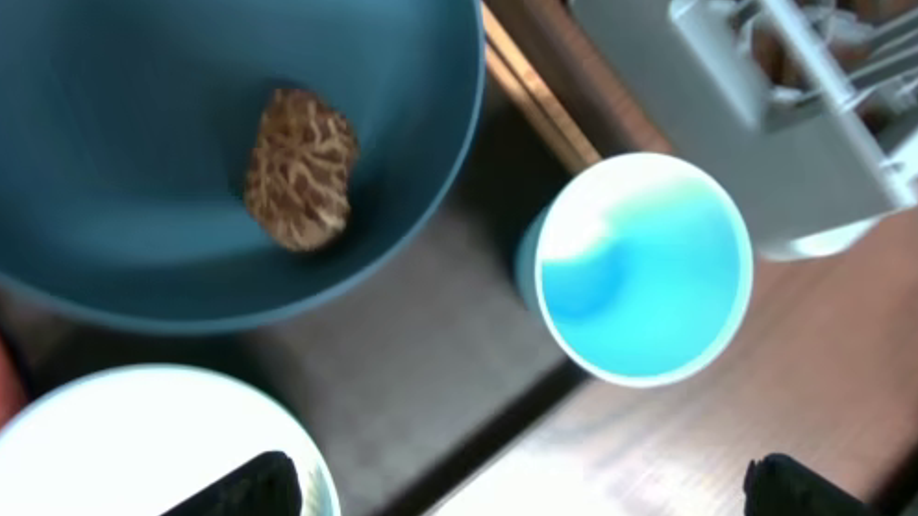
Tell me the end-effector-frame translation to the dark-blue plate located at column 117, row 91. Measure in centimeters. left 16.3 centimeters, up 3.3 centimeters, forward 17.3 centimeters
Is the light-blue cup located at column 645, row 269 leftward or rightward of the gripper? right
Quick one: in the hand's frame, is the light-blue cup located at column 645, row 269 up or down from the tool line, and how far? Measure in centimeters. down 4.3 centimeters
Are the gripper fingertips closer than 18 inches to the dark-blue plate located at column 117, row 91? yes
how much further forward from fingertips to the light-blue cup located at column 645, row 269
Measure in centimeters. 16.9 centimeters
